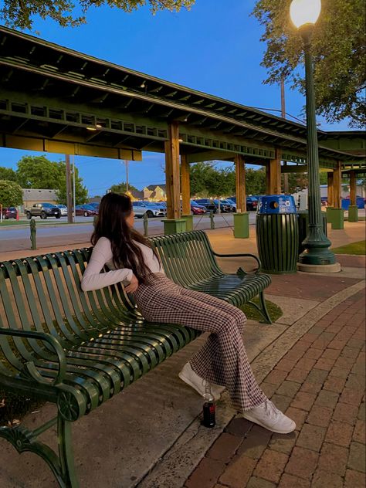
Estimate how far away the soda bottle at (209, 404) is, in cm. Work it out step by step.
Endpoints: (207, 382), (207, 428)
True size ≈ 27.3 cm
Size in pixels = 428 - 382 = 46 px
Focal length ≈ 410 px
Distance = focal length × true size / size in pixels = 410 × 27.3 / 46 = 243.3 cm
